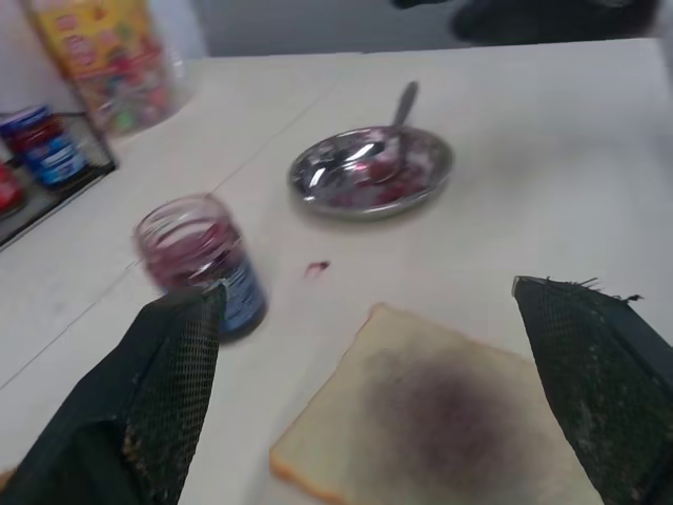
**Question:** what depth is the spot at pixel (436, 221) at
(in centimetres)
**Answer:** 31 centimetres

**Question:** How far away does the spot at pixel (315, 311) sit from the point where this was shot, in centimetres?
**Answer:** 27 centimetres

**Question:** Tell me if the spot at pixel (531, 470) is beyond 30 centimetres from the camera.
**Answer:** no

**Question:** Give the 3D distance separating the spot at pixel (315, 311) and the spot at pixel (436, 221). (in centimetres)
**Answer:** 12 centimetres

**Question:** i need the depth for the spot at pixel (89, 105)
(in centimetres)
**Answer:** 52 centimetres

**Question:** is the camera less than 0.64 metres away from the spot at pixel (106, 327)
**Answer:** yes

